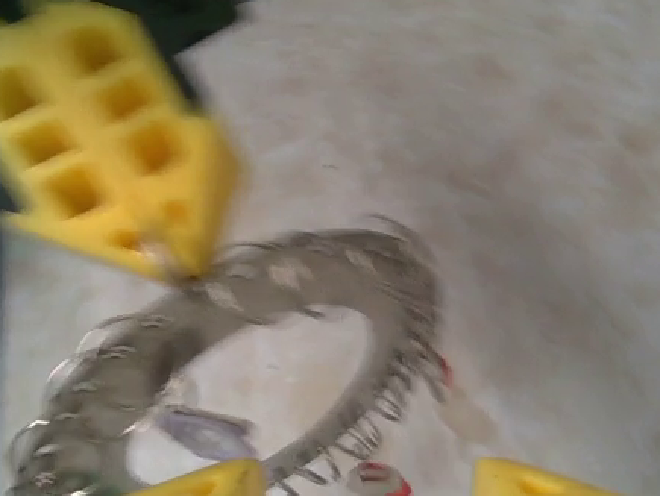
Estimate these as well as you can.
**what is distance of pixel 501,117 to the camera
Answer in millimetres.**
About 499 mm from the camera.

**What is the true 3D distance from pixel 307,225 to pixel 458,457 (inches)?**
Somewhere around 8.0 in.

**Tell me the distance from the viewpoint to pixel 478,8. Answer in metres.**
It's about 0.600 m away.

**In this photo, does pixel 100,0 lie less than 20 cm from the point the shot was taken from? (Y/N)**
Y

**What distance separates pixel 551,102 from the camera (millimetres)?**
Close to 503 mm.

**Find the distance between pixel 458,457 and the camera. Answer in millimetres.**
Close to 334 mm.

